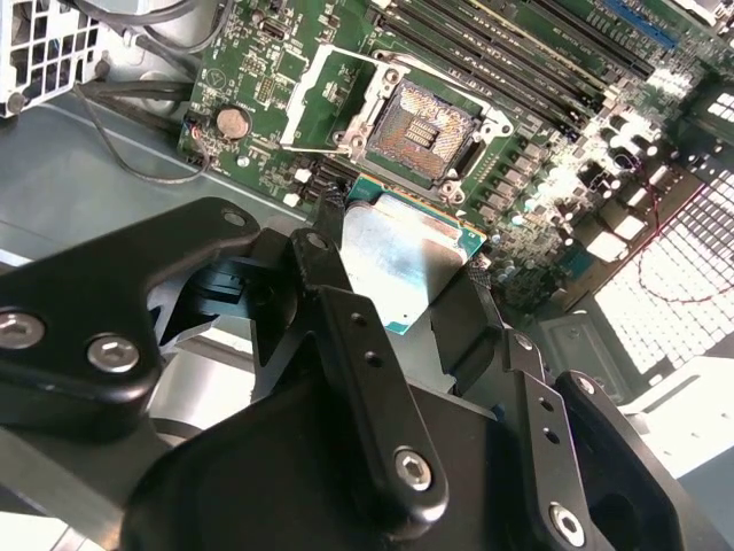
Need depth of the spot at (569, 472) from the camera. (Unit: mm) about 79 millimetres
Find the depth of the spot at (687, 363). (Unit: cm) about 23.0 centimetres
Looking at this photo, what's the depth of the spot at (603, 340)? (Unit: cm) about 30.3 centimetres
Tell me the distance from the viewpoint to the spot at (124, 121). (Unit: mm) about 310 millimetres
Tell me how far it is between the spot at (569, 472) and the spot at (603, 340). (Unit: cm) about 25.6 centimetres
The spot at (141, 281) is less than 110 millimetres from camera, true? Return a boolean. true
